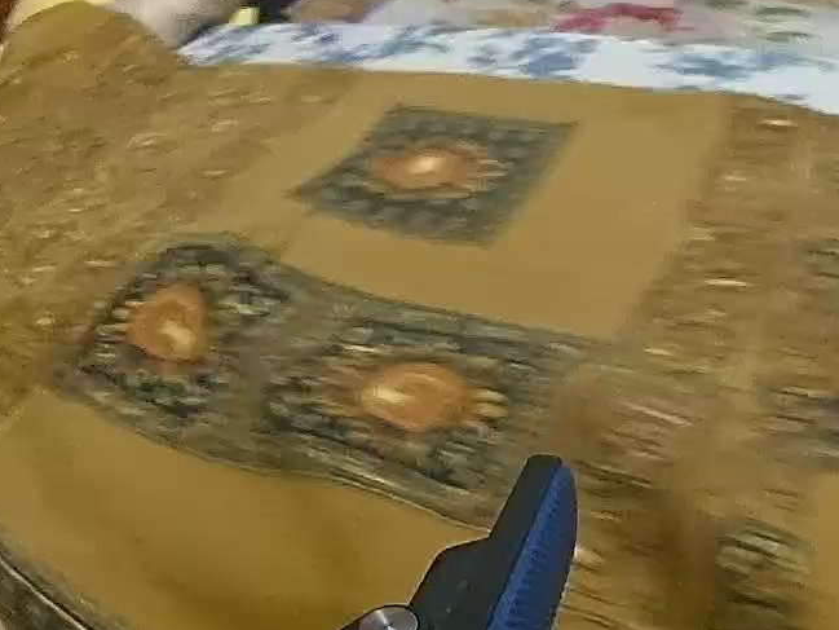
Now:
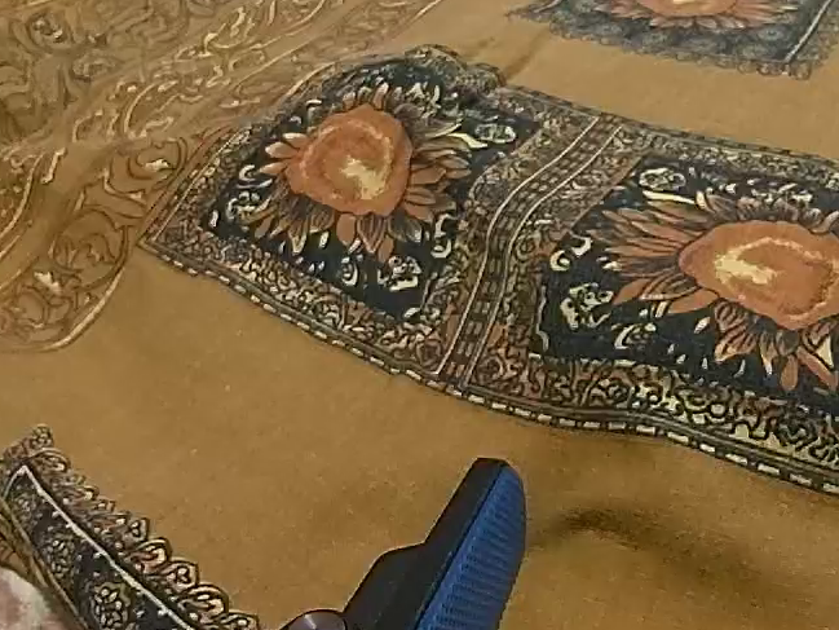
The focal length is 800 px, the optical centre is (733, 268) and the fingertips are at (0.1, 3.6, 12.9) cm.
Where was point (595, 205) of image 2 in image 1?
[313, 352]
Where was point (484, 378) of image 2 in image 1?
[238, 456]
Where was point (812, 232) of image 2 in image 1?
[444, 369]
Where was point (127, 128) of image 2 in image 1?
[19, 271]
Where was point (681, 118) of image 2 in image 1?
[386, 286]
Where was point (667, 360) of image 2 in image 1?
[334, 449]
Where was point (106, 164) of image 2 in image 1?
[9, 316]
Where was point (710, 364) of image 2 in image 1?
[355, 451]
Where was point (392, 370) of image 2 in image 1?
[187, 454]
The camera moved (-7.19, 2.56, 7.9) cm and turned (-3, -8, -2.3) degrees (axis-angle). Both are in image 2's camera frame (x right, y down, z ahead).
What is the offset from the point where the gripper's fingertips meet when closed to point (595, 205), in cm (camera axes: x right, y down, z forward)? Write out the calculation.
Same point in image 1: (313, 352)
Lens distortion: too large to triangulate
Depth ≈ 16.7 cm
Right of the camera = (x - centre x) × depth / focal length = (595 - 733) × 16.7 / 800 = -2.9 cm
Down from the camera = (y - centre y) × depth / focal length = (205 - 268) × 16.7 / 800 = -1.3 cm
Offset = (right, down, depth) - fingertips = (-2.9, -1.3, 16.7) - (0.1, 3.6, 12.9) = (-3.0, -4.9, 3.8) cm
Would the fingertips close on that exact spot? no
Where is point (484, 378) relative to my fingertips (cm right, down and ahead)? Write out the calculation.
Same point in image 1: (238, 456)
Lens distortion: too large to triangulate
Depth ≈ 13.6 cm
Right of the camera ≈ -4.4 cm
Down from the camera ≈ 1.9 cm
Offset = (right, down, depth) - fingertips = (-4.4, 1.9, 13.6) - (0.1, 3.6, 12.9) = (-4.5, -1.7, 0.7) cm
Would the fingertips close on that exact spot? maybe
